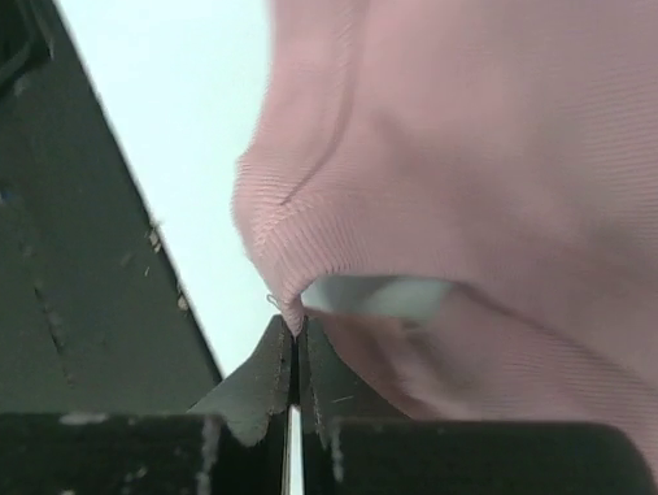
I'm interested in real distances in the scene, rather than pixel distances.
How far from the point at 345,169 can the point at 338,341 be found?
0.055 meters

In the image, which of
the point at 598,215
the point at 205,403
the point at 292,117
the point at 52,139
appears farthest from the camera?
the point at 52,139

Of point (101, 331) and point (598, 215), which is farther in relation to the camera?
point (101, 331)

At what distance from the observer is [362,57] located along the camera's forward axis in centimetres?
17.8

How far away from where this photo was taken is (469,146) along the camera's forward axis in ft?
0.531

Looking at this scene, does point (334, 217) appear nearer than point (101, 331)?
Yes

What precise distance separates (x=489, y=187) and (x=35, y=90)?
20.5 centimetres

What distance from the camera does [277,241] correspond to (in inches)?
5.96

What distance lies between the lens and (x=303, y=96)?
180 mm

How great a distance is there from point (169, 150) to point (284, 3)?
0.072m

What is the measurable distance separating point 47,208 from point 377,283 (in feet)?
0.495

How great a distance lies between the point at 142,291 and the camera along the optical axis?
0.199m

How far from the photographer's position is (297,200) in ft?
0.523

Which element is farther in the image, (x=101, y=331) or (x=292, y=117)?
(x=101, y=331)

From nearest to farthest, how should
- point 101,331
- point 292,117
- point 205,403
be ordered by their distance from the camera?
1. point 205,403
2. point 292,117
3. point 101,331

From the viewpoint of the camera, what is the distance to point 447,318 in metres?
0.160

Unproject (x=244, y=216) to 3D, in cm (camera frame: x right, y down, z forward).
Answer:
(-2.8, -1.0, 16.5)

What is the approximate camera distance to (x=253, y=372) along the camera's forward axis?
10.0cm

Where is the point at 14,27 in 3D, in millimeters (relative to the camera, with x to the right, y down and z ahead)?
(-146, -102, 231)

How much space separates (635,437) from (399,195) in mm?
96

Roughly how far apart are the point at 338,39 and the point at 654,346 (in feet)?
0.452

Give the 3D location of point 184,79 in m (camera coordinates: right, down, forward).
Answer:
(-0.060, -0.069, 0.209)

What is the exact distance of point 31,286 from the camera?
21.4cm
